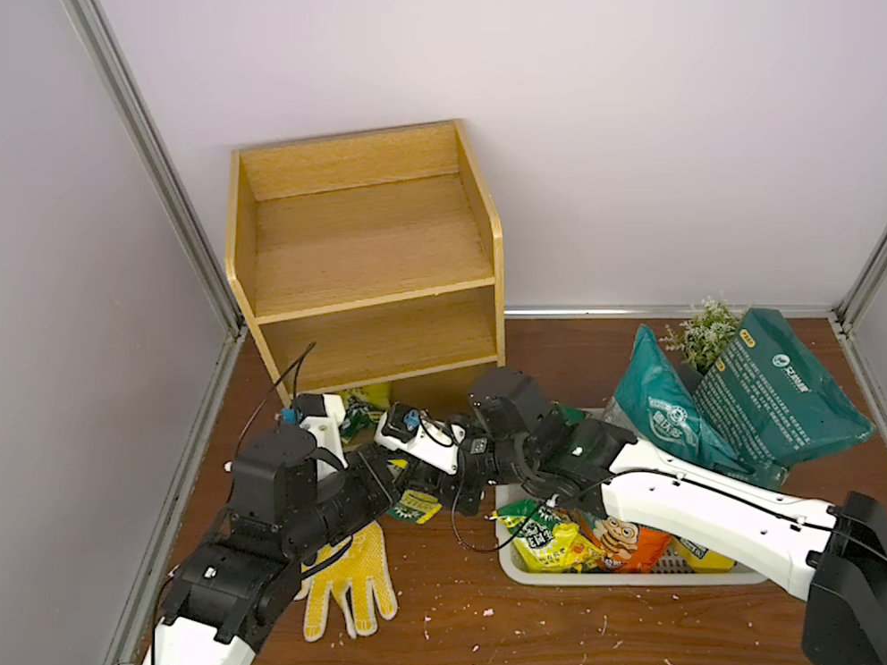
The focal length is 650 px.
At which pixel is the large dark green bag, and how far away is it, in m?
(770, 400), 0.775 m
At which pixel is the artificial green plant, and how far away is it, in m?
(703, 338), 0.964 m
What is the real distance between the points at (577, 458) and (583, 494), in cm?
3.2
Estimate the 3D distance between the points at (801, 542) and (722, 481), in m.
0.08
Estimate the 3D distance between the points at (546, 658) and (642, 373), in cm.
39.2
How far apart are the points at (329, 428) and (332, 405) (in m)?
0.03
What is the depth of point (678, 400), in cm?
77.8
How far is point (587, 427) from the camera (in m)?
0.62
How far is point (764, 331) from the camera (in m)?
0.83
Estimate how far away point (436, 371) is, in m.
0.94
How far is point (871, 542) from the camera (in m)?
0.50
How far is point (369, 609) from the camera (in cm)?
87.8
